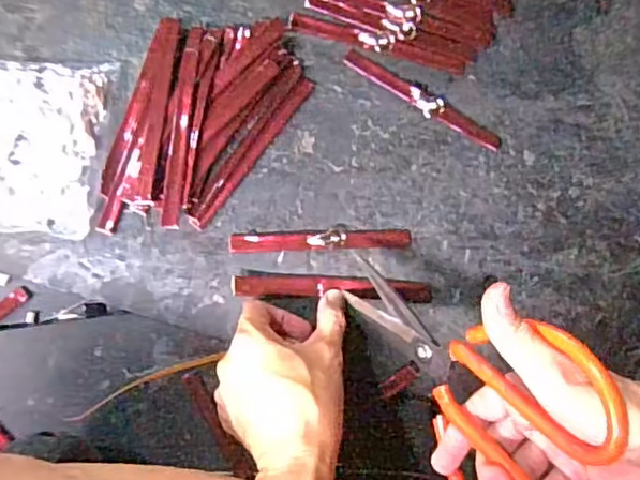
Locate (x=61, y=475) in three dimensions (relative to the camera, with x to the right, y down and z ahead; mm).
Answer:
(-146, 133, 354)

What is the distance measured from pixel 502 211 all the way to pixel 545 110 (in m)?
0.092

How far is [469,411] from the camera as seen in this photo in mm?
397

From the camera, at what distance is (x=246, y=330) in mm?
430

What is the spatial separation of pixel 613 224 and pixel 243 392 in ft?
1.047

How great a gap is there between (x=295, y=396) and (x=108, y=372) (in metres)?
0.170

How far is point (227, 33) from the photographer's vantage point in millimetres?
486

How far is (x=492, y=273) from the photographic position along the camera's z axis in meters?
0.494

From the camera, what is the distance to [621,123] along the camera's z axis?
50.8 centimetres

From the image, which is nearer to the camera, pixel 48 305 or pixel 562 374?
pixel 562 374

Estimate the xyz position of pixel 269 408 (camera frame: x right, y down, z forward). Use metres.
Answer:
(-0.033, 0.109, 0.405)

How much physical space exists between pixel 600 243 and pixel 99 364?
1.333ft

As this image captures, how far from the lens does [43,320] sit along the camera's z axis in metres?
0.483

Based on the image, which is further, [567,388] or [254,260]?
[254,260]

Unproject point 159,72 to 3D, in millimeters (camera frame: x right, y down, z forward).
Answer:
(-124, -129, 483)

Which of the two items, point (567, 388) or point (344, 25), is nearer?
point (567, 388)

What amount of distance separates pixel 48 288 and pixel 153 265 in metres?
0.081

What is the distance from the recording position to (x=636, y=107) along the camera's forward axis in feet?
1.668

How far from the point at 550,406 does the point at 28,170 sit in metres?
0.400

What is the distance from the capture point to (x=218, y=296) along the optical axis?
48.4 cm

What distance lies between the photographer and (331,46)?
504mm
